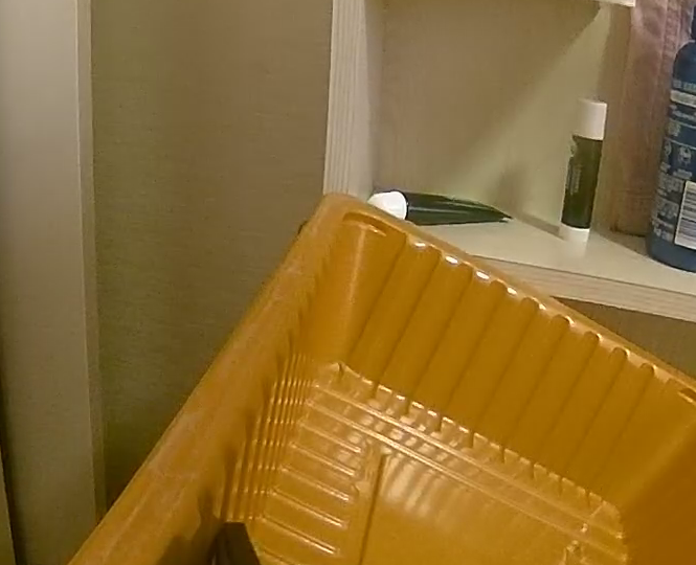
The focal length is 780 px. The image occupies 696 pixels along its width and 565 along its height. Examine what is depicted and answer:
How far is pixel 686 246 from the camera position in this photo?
36.4 cm

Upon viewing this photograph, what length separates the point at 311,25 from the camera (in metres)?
0.424

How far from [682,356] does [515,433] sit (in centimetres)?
17.9

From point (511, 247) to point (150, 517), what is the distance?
0.921ft

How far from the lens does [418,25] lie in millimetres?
407

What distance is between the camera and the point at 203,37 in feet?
1.413

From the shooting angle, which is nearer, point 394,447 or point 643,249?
point 394,447

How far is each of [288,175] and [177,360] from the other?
0.148m

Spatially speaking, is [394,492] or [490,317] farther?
[490,317]

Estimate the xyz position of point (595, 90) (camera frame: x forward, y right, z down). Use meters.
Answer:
(0.407, 0.139, -0.105)

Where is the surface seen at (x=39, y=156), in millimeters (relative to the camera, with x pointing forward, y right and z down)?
(422, -175, -76)

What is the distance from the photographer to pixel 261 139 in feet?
1.483

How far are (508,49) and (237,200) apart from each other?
0.603 feet

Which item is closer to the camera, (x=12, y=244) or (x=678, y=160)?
(x=678, y=160)

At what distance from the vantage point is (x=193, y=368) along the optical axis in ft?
1.671

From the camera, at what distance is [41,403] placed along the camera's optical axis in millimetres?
476

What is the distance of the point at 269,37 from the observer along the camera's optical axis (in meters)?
0.429
